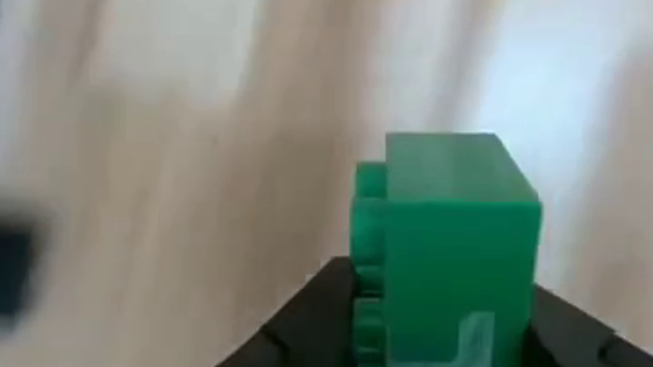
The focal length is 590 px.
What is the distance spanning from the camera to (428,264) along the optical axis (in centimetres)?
7.3

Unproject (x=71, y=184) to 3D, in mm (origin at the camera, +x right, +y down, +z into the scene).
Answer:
(-55, 0, 133)

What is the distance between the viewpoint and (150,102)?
132mm

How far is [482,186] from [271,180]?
0.223 ft

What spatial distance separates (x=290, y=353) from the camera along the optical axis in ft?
0.227

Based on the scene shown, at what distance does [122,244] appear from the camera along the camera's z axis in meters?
0.135

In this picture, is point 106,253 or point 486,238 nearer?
point 486,238

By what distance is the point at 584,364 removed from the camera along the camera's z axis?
0.213 feet

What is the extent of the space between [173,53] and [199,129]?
17 millimetres

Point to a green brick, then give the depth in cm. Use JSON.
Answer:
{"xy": [446, 271], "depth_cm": 7.3}

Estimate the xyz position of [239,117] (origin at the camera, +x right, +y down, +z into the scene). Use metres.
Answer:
(-0.019, -0.015, 0.134)

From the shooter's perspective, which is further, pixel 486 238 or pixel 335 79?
pixel 335 79

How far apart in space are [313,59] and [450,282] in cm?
7.5

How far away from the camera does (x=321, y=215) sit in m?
0.138

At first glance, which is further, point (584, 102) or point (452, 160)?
point (584, 102)

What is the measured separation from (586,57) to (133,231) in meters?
0.114

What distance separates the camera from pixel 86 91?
131mm

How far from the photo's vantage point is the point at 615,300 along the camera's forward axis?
5.78 inches
